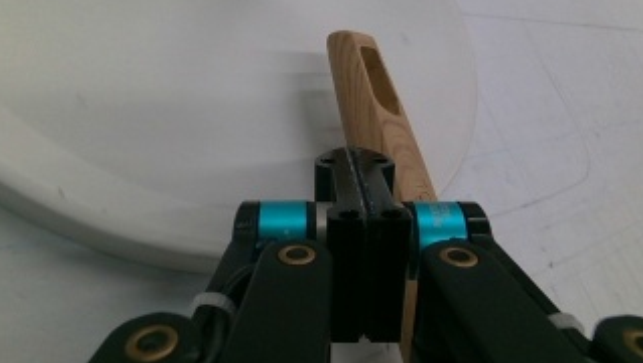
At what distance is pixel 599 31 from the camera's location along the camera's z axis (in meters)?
0.307

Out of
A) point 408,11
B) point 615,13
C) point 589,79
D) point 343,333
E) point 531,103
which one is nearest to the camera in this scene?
point 343,333

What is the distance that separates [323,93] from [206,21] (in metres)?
0.041

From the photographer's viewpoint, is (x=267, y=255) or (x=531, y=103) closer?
(x=267, y=255)

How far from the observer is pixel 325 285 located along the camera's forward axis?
6.1 cm

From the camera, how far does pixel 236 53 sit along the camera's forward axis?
0.128 metres

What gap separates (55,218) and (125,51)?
0.151 ft

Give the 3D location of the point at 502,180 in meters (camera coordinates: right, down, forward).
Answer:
(0.075, -0.001, 0.184)

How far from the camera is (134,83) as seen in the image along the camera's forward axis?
0.355 ft

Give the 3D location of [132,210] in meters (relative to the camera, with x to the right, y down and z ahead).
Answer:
(-0.042, 0.006, 0.096)

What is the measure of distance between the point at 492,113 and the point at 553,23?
121 millimetres

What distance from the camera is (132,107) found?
10.5 centimetres

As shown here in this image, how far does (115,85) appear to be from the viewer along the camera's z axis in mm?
105

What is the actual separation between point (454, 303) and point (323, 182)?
0.042 m

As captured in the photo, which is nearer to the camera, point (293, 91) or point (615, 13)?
point (293, 91)

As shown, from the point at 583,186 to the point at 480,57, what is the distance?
0.080 meters

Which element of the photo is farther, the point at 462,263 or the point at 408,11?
the point at 408,11

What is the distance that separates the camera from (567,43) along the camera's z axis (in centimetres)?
27.2

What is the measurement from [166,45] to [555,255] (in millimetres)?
167

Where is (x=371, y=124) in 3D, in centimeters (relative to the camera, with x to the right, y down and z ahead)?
(1.2, -1.4, 10.4)

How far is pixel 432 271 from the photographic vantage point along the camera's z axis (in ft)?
0.218

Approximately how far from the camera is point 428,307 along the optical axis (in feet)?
0.225

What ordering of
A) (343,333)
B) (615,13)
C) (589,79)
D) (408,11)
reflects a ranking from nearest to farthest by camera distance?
1. (343,333)
2. (408,11)
3. (589,79)
4. (615,13)
